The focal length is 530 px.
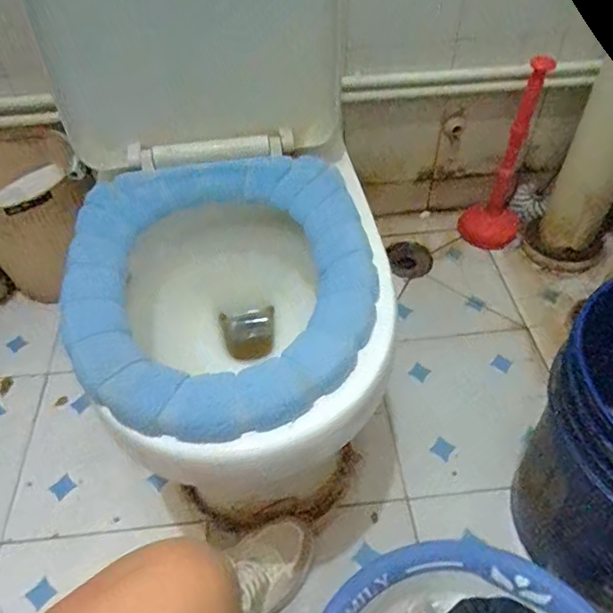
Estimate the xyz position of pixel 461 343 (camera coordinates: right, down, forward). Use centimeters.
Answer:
(29.1, 6.9, 98.7)

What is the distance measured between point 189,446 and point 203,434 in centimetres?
1.5

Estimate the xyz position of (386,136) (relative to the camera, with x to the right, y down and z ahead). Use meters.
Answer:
(0.156, -0.331, 1.030)

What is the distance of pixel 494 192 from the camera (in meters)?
1.12

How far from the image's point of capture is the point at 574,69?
87.6 cm

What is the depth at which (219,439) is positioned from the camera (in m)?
0.44

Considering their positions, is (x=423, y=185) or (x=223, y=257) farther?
(x=423, y=185)

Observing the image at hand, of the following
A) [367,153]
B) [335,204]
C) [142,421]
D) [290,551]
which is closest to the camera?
[142,421]

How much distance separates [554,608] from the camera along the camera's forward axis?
58.6 centimetres

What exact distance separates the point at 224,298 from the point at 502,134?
676mm

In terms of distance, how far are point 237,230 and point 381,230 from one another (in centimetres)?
53.2

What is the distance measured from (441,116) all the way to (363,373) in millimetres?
713

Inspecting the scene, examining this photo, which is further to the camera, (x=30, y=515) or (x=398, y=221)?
(x=398, y=221)

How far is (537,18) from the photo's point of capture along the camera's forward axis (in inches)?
36.11

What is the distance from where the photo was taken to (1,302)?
3.594 feet

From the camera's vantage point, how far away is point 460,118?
3.353ft

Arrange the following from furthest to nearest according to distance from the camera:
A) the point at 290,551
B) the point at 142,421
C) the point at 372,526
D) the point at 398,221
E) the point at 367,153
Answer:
the point at 398,221, the point at 367,153, the point at 372,526, the point at 290,551, the point at 142,421

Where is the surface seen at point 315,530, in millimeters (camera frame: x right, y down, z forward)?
(13, 323, 761)

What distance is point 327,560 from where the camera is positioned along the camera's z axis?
739 millimetres

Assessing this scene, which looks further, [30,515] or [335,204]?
[30,515]

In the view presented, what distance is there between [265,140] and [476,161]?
0.60 m

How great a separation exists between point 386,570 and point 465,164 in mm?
811

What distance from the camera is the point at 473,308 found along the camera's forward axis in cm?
104.1
